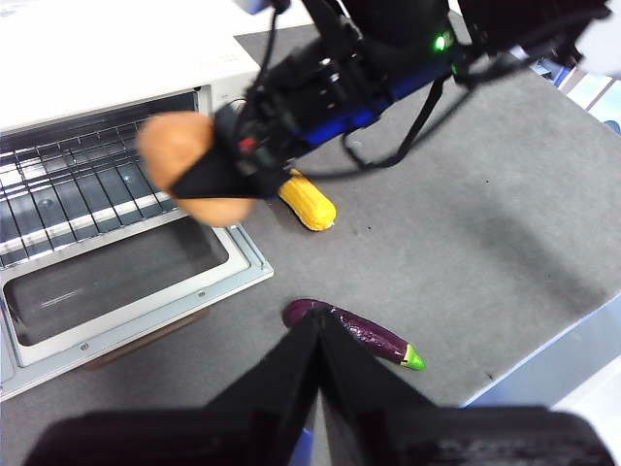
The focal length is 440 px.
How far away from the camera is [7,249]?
18.81 inches

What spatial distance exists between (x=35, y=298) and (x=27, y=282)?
25 millimetres

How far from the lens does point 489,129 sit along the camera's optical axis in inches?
32.64

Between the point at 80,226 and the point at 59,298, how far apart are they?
84 millimetres

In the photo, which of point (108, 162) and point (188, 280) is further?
point (108, 162)

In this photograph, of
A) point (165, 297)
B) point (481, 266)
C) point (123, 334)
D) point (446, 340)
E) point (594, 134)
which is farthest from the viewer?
point (594, 134)

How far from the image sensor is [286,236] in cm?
60.5

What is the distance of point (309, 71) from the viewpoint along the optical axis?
0.989 ft

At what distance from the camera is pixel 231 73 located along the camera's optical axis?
466mm

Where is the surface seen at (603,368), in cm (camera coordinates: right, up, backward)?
(36.6, -17.3, -56.8)

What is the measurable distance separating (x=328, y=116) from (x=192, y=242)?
32.4 cm

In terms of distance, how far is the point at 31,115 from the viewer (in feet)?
1.265

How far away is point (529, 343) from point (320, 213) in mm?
316

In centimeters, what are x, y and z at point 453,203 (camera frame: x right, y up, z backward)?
(21.4, 4.8, -69.7)

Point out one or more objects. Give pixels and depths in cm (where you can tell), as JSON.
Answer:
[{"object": "potato", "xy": [179, 154], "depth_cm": 32.6}, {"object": "open oven door", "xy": [125, 282], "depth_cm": 52.6}, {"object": "eggplant", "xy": [353, 329]}]

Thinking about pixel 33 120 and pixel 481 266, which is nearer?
pixel 33 120

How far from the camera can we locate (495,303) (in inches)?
23.46

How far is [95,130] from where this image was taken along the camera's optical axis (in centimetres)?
58.9
